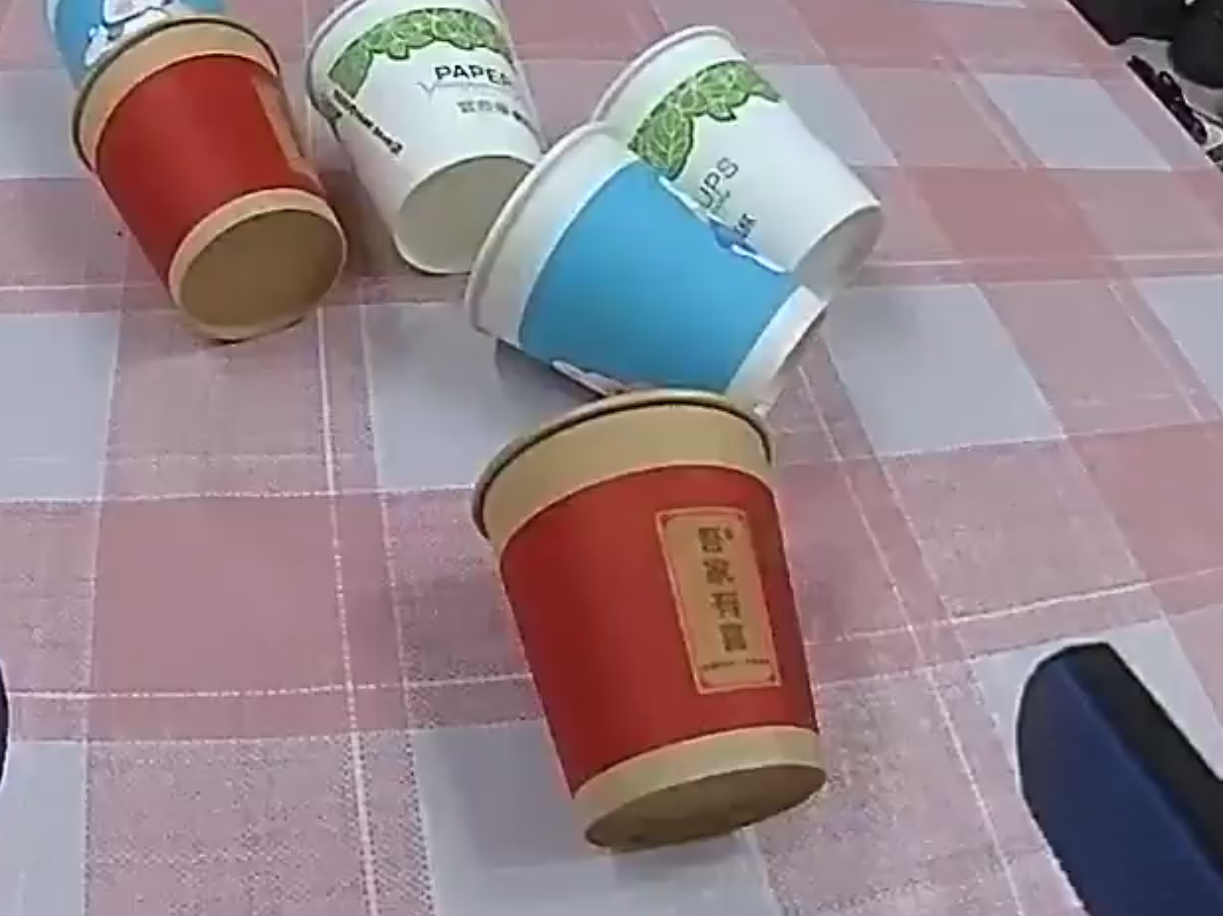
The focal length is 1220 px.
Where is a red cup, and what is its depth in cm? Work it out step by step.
Location: (634, 519)
Endpoints: (523, 643), (789, 593)
Span in the image = √((789 − 523)² + (643 − 593)²) = 271 px
Actual span ≈ 5.9 cm
Distance = focal length × actual span / span in the image = 1220 × 5.9 / 271 = 26.6 cm
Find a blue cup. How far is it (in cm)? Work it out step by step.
Location: (600, 270)
Endpoints: (510, 204), (769, 399)
Span in the image = √((769 − 510)² + (399 − 204)²) = 324 px
Actual span ≈ 8.9 cm
Distance = focal length × actual span / span in the image = 1220 × 8.9 / 324 = 33.5 cm
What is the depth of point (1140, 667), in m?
0.309
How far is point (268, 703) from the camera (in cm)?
28.3
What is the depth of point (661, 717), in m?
0.233
